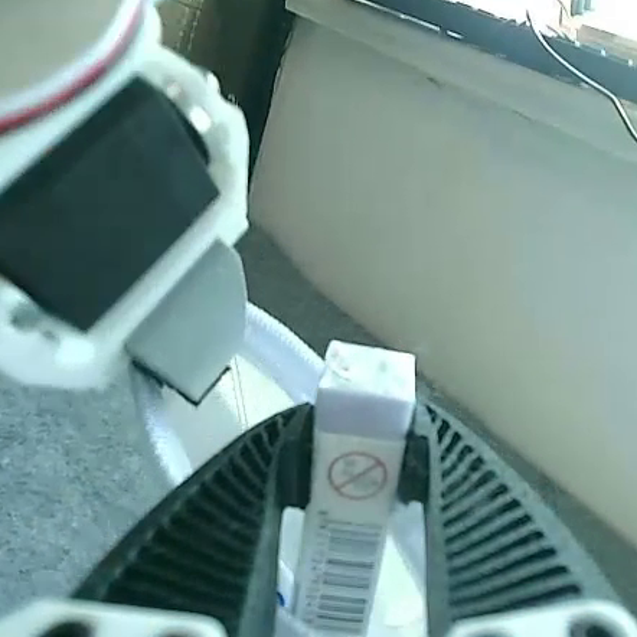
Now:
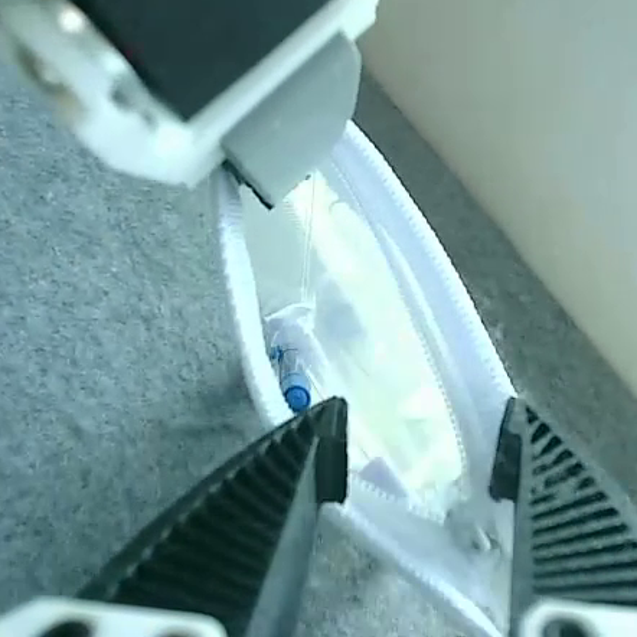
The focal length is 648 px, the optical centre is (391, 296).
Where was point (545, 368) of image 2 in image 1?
hidden
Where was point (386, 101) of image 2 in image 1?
[335, 312]
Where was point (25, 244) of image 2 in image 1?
out of view
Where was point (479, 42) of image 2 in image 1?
[408, 247]
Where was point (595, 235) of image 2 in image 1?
[557, 399]
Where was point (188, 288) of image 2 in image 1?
hidden
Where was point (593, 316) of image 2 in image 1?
[576, 481]
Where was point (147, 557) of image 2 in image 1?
on the gripper
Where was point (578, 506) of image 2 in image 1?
on the gripper
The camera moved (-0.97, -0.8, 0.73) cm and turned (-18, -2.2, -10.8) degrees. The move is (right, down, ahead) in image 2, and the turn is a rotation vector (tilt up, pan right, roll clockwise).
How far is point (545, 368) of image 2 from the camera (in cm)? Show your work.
In image 1: hidden, so can't triangulate
Depth by eye: about 43.9 cm
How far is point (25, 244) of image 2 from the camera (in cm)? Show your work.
In image 1: out of view, so can't triangulate
Depth by eye: about 31.5 cm
